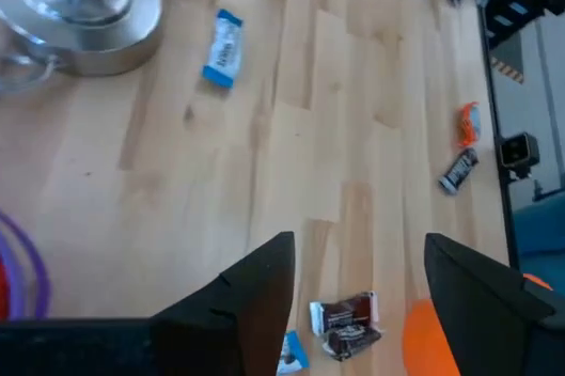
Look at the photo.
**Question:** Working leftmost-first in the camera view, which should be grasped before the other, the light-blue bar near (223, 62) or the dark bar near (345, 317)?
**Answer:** The light-blue bar.

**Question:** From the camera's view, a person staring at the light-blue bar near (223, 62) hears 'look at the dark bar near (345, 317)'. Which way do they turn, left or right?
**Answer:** Right.

